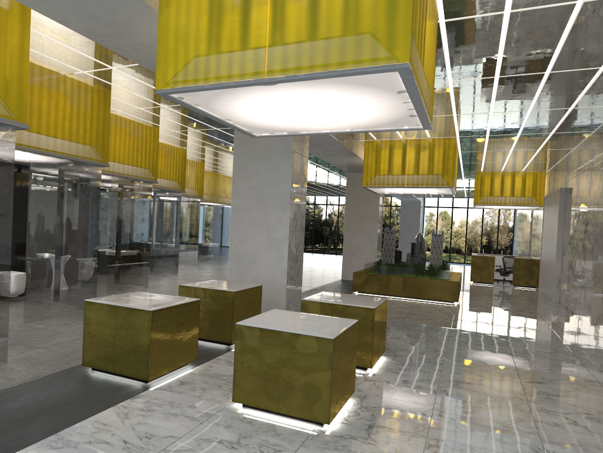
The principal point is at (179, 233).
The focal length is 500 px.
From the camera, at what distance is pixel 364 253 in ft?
81.3

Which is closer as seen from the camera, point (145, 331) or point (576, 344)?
point (145, 331)

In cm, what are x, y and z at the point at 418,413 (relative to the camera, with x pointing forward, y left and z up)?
(688, -327, -245)

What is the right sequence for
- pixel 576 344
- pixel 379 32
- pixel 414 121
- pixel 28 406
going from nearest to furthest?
pixel 379 32, pixel 28 406, pixel 414 121, pixel 576 344

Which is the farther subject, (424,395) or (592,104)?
(592,104)

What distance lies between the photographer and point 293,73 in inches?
224

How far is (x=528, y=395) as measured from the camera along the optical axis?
7897 millimetres

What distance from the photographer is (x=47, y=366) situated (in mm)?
8202

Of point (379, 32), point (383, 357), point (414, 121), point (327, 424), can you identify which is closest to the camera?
point (379, 32)

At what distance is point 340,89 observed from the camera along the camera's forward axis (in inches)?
240

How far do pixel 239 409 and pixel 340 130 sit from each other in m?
4.92

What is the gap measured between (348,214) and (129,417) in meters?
21.2

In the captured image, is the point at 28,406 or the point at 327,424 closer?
the point at 327,424

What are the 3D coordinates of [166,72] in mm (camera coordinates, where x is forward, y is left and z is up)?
(6530, 154, 2093)

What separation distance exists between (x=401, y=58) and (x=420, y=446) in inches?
170

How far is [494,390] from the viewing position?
8.09m

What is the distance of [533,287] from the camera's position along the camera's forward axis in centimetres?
2535

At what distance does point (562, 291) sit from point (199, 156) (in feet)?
53.5

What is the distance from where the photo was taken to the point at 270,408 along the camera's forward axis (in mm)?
6430

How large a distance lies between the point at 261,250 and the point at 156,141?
23.9ft

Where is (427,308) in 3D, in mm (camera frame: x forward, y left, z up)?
(16659, -8206, -2469)

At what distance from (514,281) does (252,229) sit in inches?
783

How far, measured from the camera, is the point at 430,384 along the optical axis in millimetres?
8207
